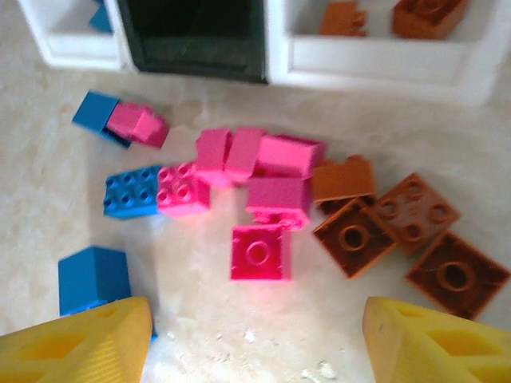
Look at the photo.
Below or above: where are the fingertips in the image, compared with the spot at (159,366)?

above

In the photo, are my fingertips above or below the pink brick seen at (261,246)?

below

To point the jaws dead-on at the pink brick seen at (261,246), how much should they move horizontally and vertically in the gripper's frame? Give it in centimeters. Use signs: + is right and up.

(+0.3, -3.2)

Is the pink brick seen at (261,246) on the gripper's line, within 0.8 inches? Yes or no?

no

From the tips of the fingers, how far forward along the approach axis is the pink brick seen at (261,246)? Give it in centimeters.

8.0

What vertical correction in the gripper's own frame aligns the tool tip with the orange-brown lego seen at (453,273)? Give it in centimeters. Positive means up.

-2.3

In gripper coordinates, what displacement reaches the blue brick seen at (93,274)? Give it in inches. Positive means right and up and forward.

(-4.2, -2.4, +3.6)

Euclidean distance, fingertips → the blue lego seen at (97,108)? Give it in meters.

0.229

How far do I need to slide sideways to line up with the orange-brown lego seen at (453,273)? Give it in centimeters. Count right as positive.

+9.1

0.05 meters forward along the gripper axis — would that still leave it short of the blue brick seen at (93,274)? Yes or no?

yes

